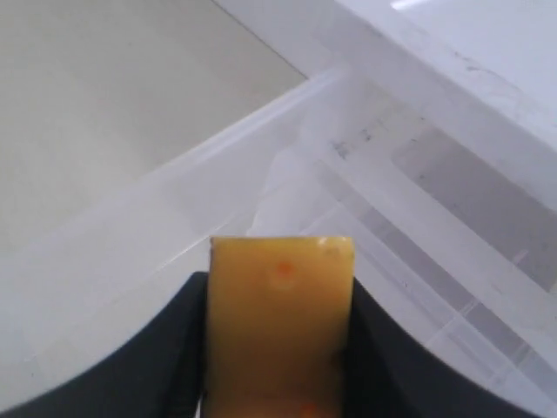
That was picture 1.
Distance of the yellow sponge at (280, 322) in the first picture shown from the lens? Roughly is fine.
Approx. 0.10 meters.
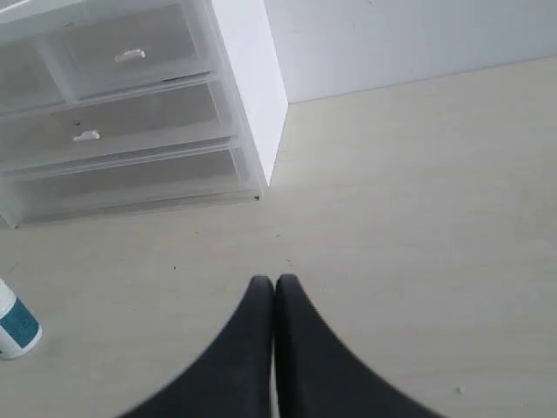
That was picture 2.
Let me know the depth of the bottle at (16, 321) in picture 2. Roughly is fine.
Approx. 0.36 meters.
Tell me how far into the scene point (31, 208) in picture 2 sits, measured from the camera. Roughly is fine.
Approx. 0.56 meters.
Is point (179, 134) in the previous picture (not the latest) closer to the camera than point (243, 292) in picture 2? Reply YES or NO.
NO.
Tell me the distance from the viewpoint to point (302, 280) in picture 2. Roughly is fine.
Approx. 0.37 meters.
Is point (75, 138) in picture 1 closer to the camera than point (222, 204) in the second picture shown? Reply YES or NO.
YES.
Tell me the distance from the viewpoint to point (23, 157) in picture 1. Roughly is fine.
Approx. 0.38 meters.
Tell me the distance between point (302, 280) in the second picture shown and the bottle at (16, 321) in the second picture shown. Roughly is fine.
Approx. 0.24 meters.
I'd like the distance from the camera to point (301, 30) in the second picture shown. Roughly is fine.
Approx. 0.60 meters.
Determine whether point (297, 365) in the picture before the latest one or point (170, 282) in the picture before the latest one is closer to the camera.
Point (297, 365) in the picture before the latest one.
